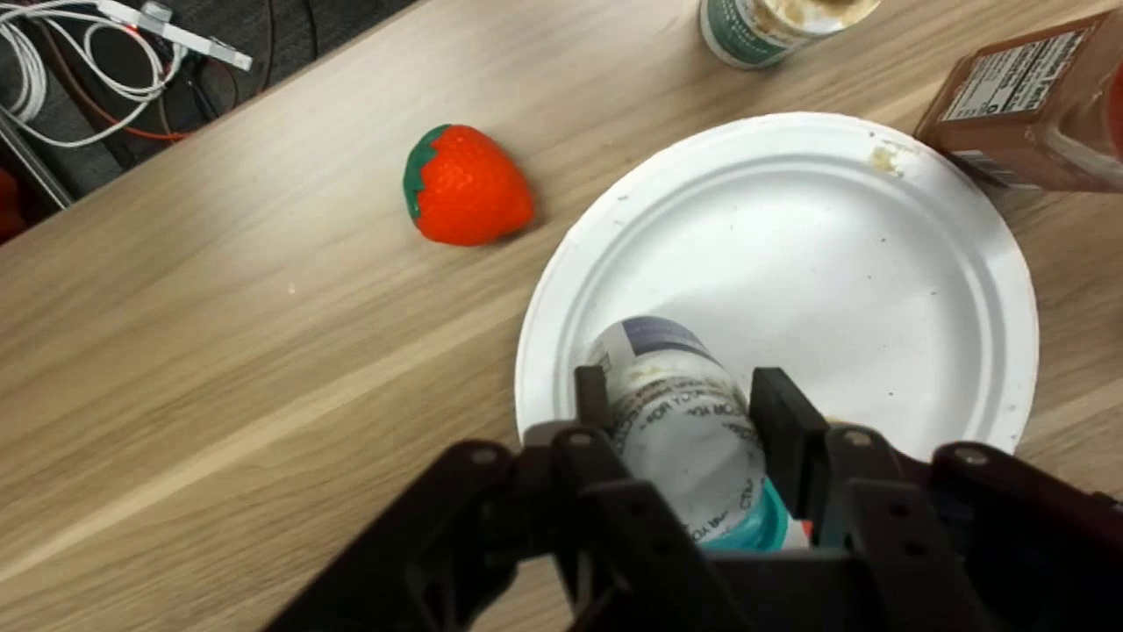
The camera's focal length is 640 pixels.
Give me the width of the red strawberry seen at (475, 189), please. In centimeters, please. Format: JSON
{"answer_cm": 4.4}
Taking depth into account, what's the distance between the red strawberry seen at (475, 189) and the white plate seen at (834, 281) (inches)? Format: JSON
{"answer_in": 6.2}
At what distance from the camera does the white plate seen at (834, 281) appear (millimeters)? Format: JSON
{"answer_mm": 276}
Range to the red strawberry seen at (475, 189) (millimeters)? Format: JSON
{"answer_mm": 230}
